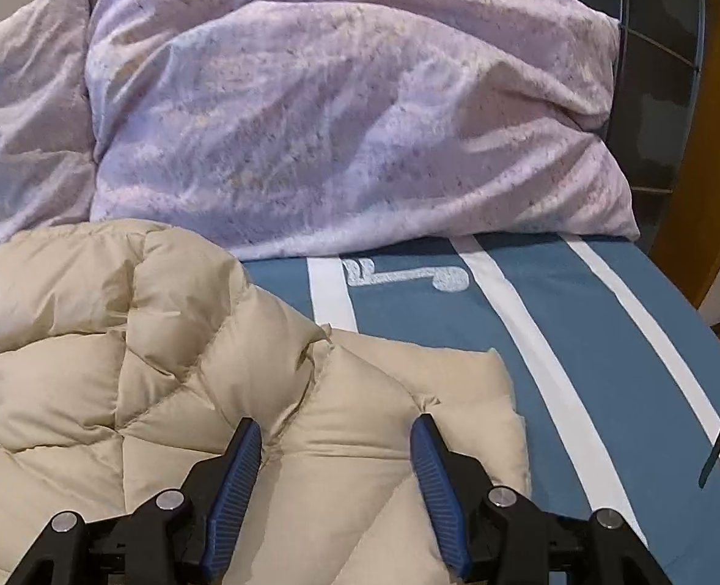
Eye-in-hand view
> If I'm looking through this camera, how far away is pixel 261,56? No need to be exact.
Approximately 10 inches
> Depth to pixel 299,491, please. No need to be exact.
Approximately 4 inches
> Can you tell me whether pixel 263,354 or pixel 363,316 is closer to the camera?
Pixel 263,354
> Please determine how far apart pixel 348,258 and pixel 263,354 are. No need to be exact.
Approximately 8 inches
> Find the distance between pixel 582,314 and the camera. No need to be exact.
Approximately 11 inches
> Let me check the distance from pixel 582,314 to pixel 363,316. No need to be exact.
Approximately 7 inches
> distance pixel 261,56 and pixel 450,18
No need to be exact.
Approximately 7 inches
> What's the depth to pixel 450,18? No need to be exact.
Approximately 10 inches
